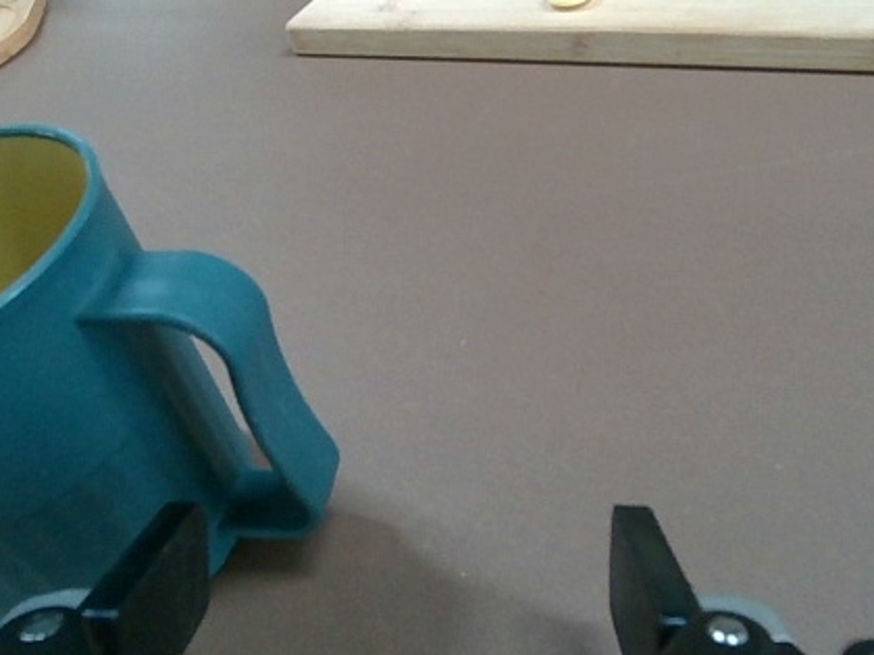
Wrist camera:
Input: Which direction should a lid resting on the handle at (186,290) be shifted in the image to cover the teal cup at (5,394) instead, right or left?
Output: left
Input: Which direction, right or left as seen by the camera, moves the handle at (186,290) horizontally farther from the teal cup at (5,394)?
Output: right
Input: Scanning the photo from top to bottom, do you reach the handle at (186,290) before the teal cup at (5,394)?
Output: yes
